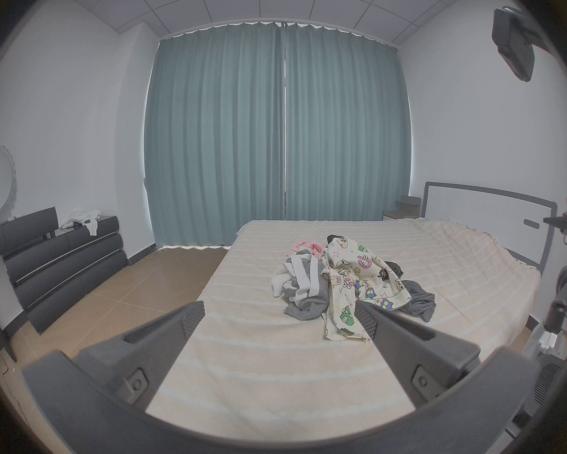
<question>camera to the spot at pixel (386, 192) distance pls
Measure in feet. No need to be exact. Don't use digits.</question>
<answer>Six feet.</answer>
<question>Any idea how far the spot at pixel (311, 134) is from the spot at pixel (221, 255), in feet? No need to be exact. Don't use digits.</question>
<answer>Five feet.</answer>
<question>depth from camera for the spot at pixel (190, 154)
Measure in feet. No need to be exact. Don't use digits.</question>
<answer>Five feet.</answer>
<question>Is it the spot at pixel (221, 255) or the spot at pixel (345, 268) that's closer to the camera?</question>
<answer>The spot at pixel (345, 268).</answer>
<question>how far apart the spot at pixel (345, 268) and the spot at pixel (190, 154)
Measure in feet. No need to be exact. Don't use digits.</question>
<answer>Six feet.</answer>
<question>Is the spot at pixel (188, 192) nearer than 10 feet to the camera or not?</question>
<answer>Yep.</answer>
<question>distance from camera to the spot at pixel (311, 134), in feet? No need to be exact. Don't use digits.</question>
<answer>Five feet.</answer>
